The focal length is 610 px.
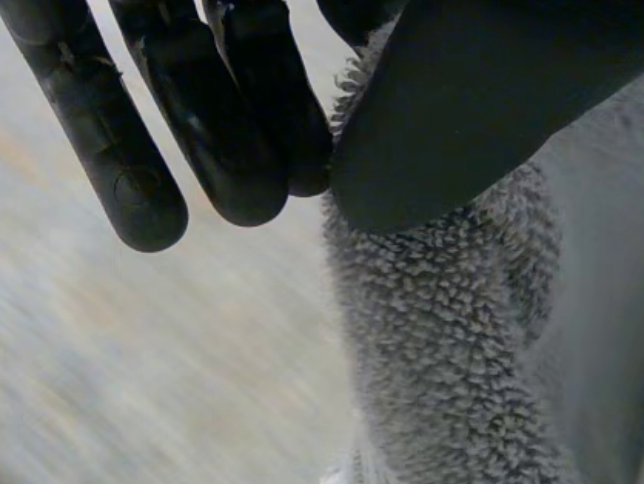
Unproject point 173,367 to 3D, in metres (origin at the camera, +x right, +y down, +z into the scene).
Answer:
(-0.137, 0.115, 0.558)

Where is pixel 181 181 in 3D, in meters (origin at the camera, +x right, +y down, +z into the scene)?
(-0.135, -0.058, 0.576)

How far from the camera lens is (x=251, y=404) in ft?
1.810

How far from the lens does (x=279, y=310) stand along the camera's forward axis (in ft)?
1.841

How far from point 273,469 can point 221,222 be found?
230mm

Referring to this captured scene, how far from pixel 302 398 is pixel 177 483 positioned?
0.135m

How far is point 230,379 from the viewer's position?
1.821 ft

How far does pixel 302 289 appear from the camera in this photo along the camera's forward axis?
56.3 cm

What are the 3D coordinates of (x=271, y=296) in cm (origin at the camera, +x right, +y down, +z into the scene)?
(-4.7, 5.1, 56.3)

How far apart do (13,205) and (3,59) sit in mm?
151

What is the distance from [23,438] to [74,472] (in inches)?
2.26

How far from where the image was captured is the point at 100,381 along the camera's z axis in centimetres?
55.8

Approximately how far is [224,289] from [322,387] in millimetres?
128

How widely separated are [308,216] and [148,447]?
25.7 cm

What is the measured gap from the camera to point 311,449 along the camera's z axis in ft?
1.789

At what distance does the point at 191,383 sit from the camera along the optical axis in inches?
21.87

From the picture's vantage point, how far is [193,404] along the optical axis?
21.78 inches

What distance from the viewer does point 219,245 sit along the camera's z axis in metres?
0.570
